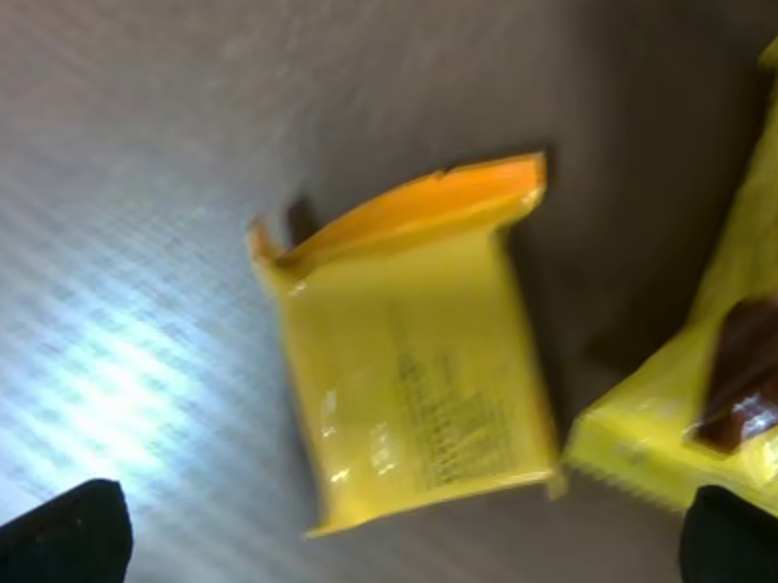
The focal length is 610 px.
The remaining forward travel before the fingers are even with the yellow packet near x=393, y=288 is 3.8 cm.
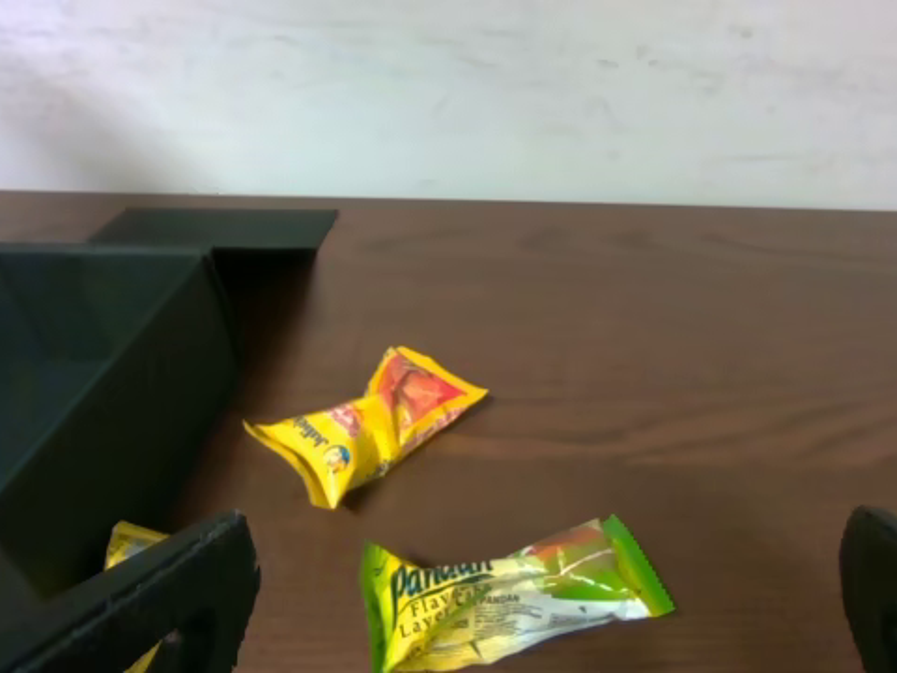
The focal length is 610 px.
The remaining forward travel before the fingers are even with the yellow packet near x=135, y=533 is 12.2 cm.
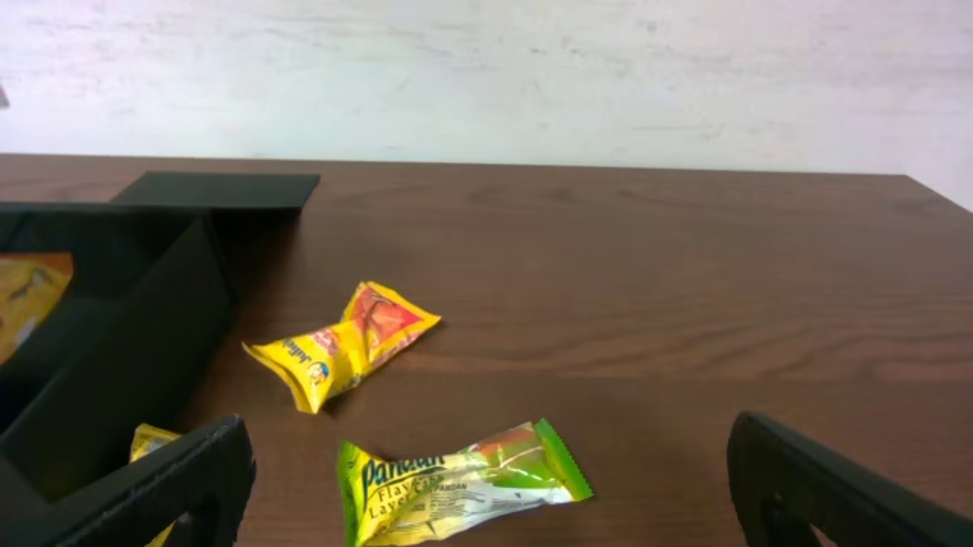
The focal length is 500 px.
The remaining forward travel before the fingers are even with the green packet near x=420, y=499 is 9.4 cm.
